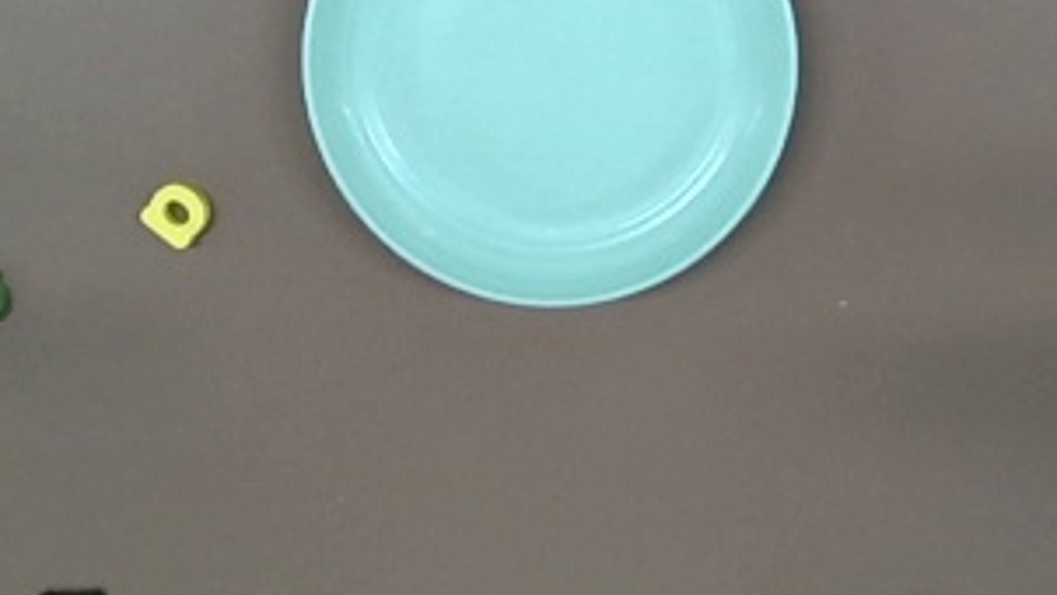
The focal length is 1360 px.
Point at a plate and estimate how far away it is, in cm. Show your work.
Position in the image: (551, 26)
Edges: (306, 63), (796, 63)
Size in pixels = 796 - 306 = 490 px
True size ~ 19.7 cm
Depth = focal length * true size / size in pixels = 1360 * 19.7 / 490 = 54.7 cm
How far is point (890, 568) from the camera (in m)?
0.606
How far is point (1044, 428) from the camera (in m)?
0.591
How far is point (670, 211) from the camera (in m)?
0.568
